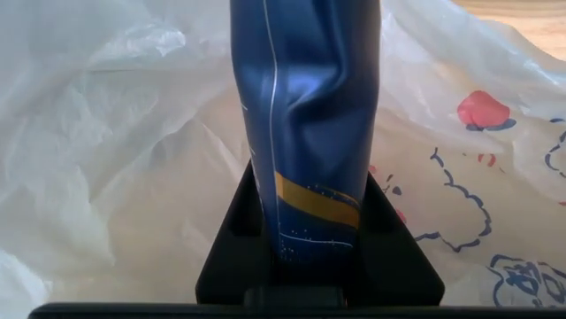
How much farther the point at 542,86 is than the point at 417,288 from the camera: 84 mm.
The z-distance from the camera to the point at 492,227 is 177 mm.
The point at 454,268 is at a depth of 158 mm.
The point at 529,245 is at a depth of 163 mm.
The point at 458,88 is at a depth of 172 mm.
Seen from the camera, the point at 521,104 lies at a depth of 160 mm.
